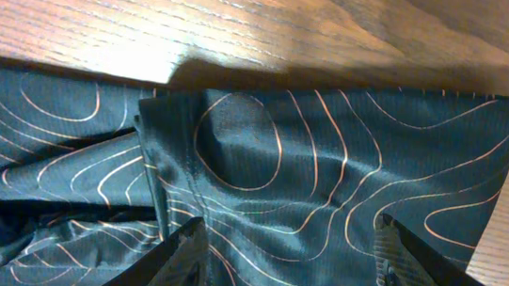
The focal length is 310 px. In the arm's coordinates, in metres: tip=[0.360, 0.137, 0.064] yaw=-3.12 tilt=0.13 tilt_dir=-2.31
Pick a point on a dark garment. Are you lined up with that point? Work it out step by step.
Dark garment: at (286, 164)
Where the gripper would land: (279, 166)
Offset right in the picture ≈ 0.003 m
Offset up in the picture ≈ 0.001 m
Picture right, in the arm's axes = (cos(yaw), sin(yaw)) = (cos(-3.12), sin(-3.12)) = (-1.000, -0.022)
Picture up, in the arm's axes = (-sin(yaw), cos(yaw)) = (0.022, -1.000)
Move = offset right × picture right + offset up × picture up = 0.003 × (-1.000, -0.022) + 0.001 × (0.022, -1.000) = (-0.003, -0.001) m
Target = tip + move = (0.360, 0.137) + (-0.003, -0.001) = (0.357, 0.136) m
Length of the move = √((-0.003)² + (-0.001)²) = 0.003 m
Lined up (within 0.02 m)? 0.003 < 0.02, so yes
